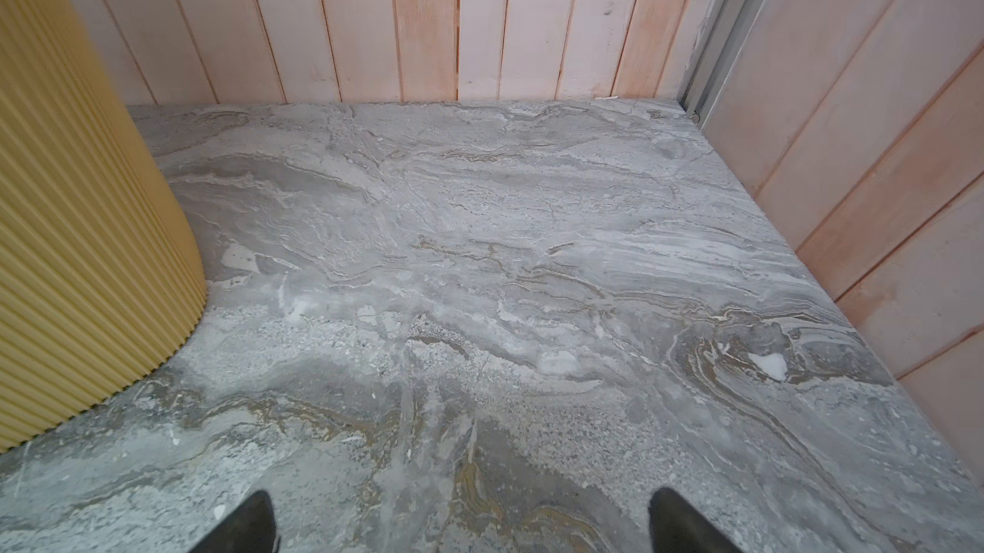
Question: How far off are the gripper fingertips from the yellow lattice bin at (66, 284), in meters? Digits only.
Answer: 0.202

